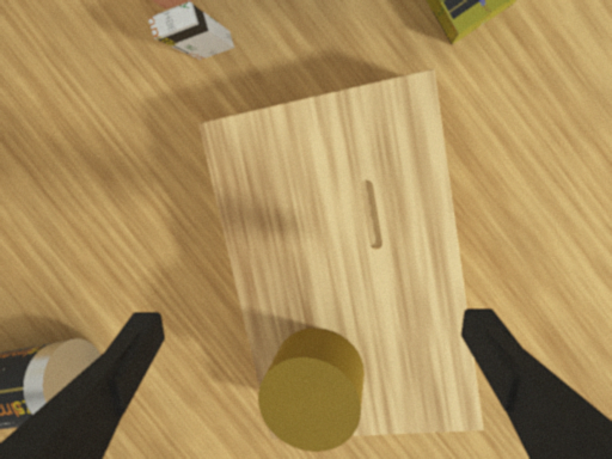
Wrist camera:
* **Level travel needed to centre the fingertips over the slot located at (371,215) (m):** 0.032
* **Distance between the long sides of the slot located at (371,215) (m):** 0.007
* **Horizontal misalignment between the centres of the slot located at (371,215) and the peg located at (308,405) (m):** 0.091
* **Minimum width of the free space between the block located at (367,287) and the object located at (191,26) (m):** 0.042
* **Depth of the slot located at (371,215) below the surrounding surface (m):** 0.003
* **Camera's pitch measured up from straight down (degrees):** 16
